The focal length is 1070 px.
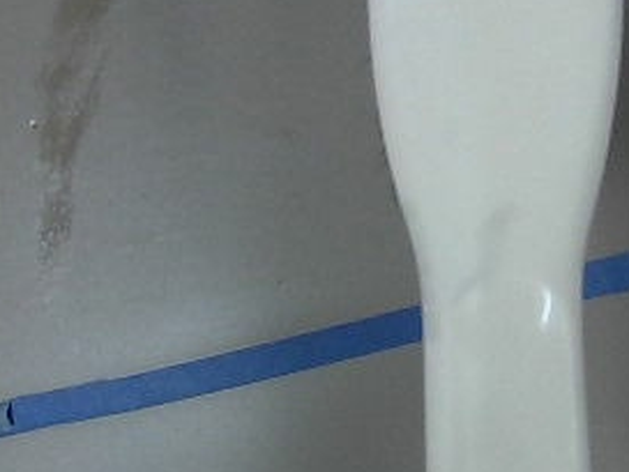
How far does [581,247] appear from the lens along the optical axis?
0.519ft

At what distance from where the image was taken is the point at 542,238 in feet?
0.51

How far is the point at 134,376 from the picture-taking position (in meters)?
0.31

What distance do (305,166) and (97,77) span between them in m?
0.06

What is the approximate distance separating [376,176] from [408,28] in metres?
0.13

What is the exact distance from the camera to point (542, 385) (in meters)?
0.15

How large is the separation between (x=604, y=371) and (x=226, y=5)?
5.60 inches

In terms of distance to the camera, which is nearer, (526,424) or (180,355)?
(526,424)

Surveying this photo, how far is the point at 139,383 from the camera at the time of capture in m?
0.31

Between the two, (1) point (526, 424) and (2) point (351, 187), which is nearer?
(1) point (526, 424)

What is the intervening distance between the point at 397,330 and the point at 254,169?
59 mm

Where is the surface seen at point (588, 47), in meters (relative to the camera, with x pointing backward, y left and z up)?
(-0.159, -0.041, 0.028)

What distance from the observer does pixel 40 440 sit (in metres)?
0.31

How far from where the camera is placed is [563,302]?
154 mm

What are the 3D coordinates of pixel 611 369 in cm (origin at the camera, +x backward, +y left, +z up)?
(-28.3, -8.1, -3.6)

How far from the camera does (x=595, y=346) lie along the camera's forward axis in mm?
284

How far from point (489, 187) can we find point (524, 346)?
0.02 m

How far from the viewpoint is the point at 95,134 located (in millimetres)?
306

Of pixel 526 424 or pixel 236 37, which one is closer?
pixel 526 424

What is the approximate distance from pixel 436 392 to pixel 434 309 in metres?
0.01

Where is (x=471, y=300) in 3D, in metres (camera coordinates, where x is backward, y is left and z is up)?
(-0.153, -0.023, -0.009)
